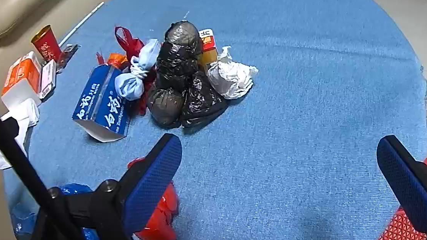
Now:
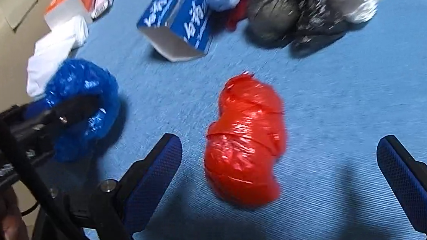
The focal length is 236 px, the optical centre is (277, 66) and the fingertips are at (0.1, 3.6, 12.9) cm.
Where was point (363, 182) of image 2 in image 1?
[239, 226]
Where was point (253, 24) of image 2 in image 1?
[152, 112]
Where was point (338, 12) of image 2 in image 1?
[215, 94]
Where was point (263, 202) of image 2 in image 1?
out of view
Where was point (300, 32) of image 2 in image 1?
[185, 116]
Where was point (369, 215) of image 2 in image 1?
out of view
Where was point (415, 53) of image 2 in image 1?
[288, 116]
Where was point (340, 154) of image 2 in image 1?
[219, 208]
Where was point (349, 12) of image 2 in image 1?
[224, 92]
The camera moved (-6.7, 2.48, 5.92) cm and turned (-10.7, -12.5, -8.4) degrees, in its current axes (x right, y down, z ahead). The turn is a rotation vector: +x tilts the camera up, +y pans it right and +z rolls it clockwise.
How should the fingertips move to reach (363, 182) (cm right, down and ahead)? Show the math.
In image 1: (239, 226)
Lens distortion: too large to triangulate
Estimated depth ≈ 13.2 cm
Right of the camera ≈ 5.6 cm
Down from the camera ≈ 7.5 cm
Offset = (right, down, depth) − fingertips = (5.6, 7.5, 13.2) − (0.1, 3.6, 12.9) = (5.5, 3.9, 0.3) cm
Would the fingertips close on that exact spot? no
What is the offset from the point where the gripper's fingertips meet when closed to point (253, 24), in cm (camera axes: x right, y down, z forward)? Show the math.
In image 1: (152, 112)
Lens distortion: too large to triangulate
Estimated depth ≈ 20.3 cm
Right of the camera = (x − centre x) × depth / focal length = (253 − 277) × 20.3 / 236 = -2.1 cm
Down from the camera = (y − centre y) × depth / focal length = (24 − 66) × 20.3 / 236 = -3.6 cm
Offset = (right, down, depth) − fingertips = (-2.1, -3.6, 20.3) − (0.1, 3.6, 12.9) = (-2.2, -7.2, 7.4) cm
Would the fingertips close on that exact spot? no
